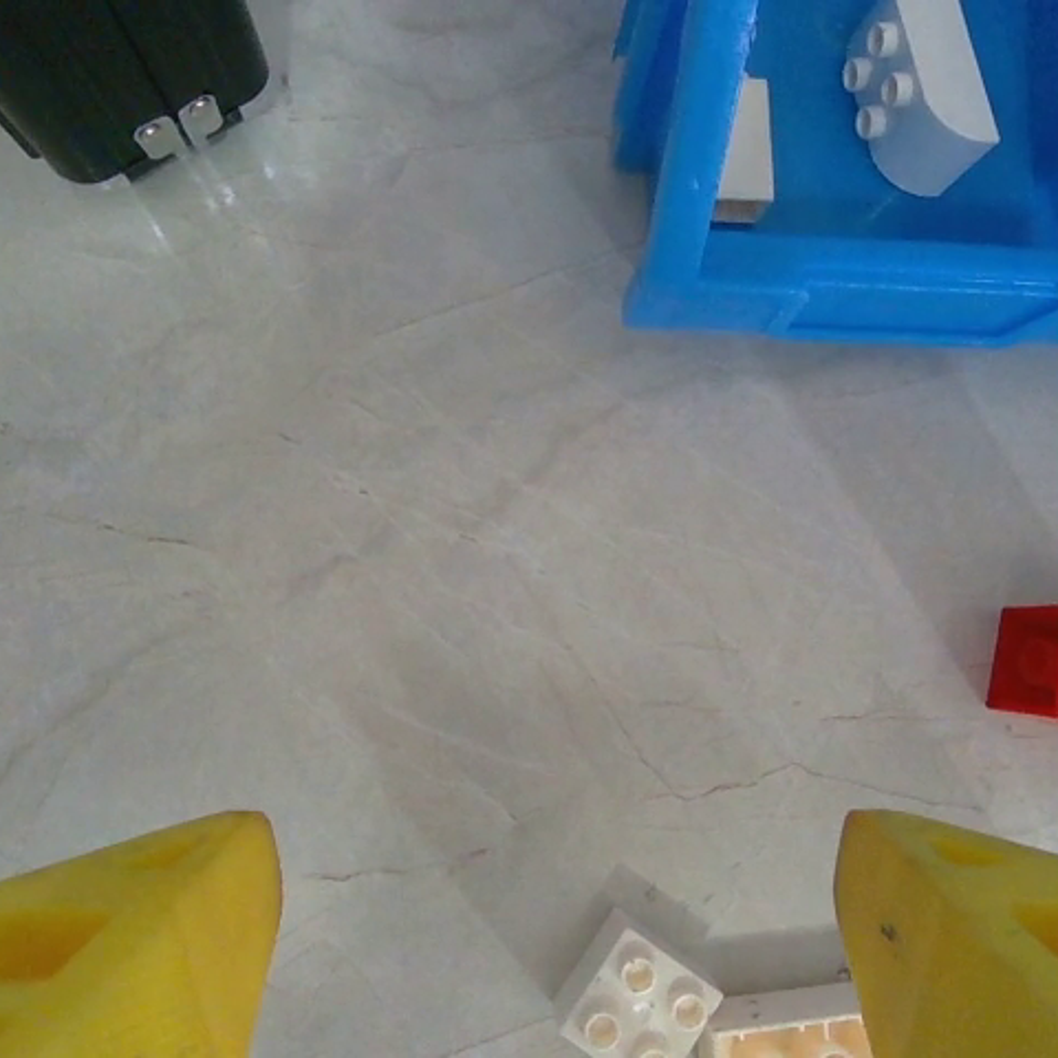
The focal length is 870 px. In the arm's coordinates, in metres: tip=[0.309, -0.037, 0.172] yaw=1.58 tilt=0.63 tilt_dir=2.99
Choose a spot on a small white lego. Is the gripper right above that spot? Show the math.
Small white lego: at (805, 1023)
Where the gripper would land: (490, 747)
Gap right in the image ≈ 0.080 m
Gap up in the image ≈ -0.071 m
Image right, in the arm's axes = (cos(yaw), sin(yaw)) = (cos(1.58), sin(1.58)) = (-0.009, 1.000)
Image up, in the arm's axes = (-sin(yaw), cos(yaw)) = (-1.000, -0.009)
Move = gap right × image right + gap up × image up = 0.080 × (-0.009, 1.000) + (-0.071) × (-1.000, -0.009) = (0.070, 0.081) m
New position = tip + move = (0.309, -0.037) + (0.070, 0.081) = (0.379, 0.044) m
Distance to move = √(0.070² + 0.081²) = 0.107 m
Lined up (within 0.02 m)? 0.107 ≥ 0.02, so no
